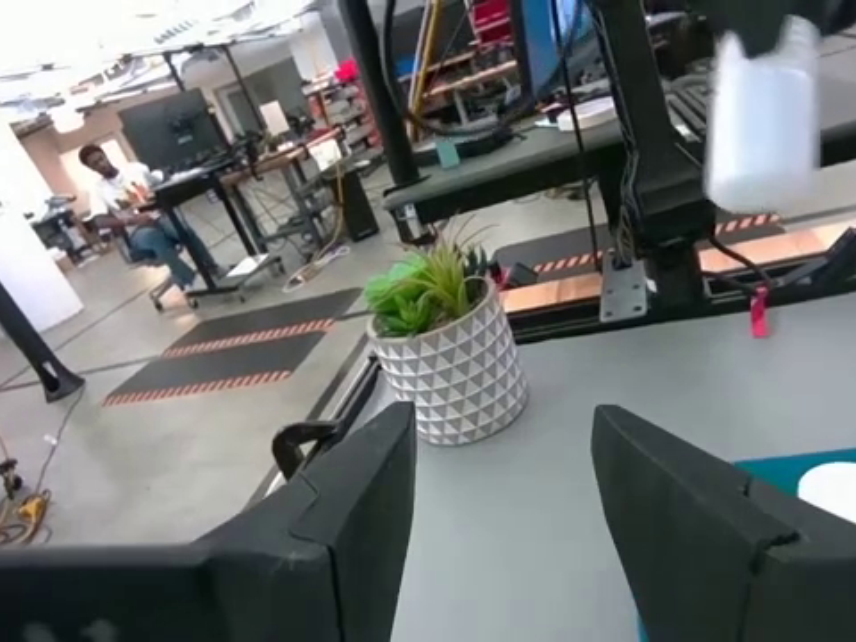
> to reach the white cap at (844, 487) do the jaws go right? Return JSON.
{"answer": true}
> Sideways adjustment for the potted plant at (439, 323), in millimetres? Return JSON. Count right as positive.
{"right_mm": -25}
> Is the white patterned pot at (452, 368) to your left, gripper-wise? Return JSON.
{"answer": true}
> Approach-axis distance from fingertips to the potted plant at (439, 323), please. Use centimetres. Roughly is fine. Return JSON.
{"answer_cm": 39}
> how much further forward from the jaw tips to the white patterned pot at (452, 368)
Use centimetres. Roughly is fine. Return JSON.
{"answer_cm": 37}
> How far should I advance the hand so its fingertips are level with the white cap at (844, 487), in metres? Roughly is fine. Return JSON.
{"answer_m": 0.15}
